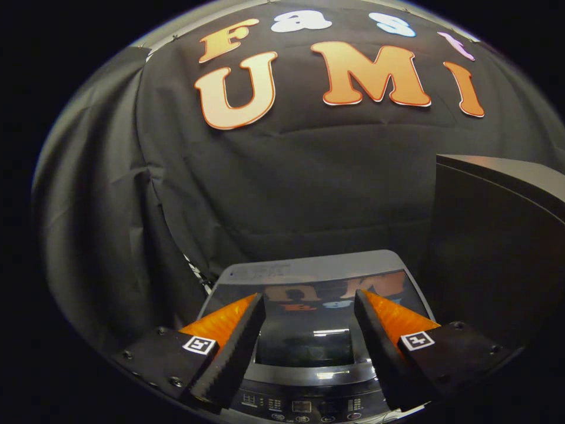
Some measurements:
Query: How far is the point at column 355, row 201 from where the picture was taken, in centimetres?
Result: 60.9 cm.
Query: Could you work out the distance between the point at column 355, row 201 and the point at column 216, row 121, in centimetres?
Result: 60.2 cm.
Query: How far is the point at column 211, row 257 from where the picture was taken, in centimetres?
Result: 84.2 cm.
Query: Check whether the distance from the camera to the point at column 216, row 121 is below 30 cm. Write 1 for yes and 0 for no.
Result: 0
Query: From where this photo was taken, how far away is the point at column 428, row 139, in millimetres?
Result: 463 mm.
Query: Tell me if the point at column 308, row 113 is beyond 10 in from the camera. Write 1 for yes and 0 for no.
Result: 1
